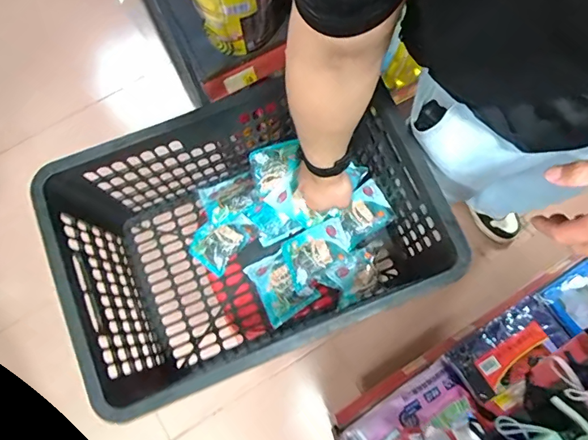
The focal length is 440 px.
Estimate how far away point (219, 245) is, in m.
0.76
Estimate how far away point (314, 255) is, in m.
0.71
